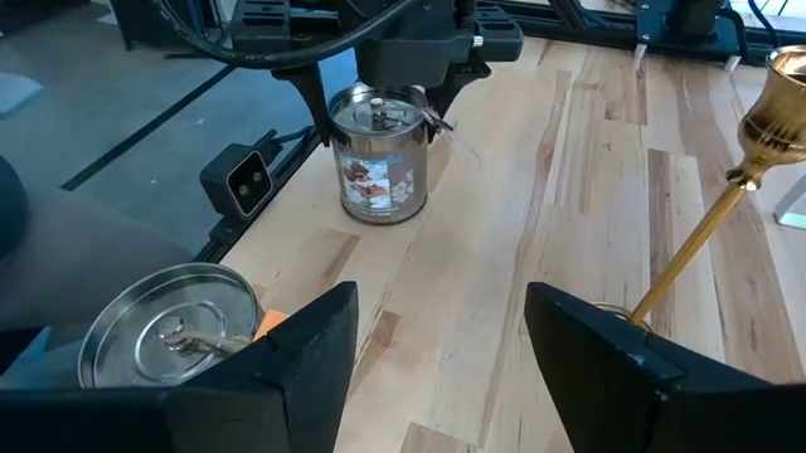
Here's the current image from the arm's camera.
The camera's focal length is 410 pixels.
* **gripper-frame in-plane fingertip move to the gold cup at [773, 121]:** Right: 106mm, up: 42mm.
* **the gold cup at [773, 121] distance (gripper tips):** 121mm.
